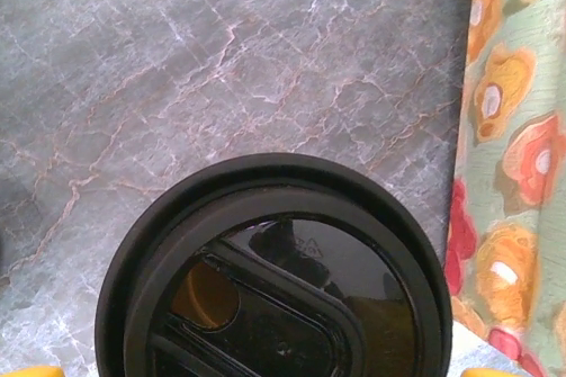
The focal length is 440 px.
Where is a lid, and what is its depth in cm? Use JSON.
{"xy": [281, 313], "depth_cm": 10.0}
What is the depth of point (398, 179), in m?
0.221
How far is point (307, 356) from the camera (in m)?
0.100
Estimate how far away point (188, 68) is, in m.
0.213
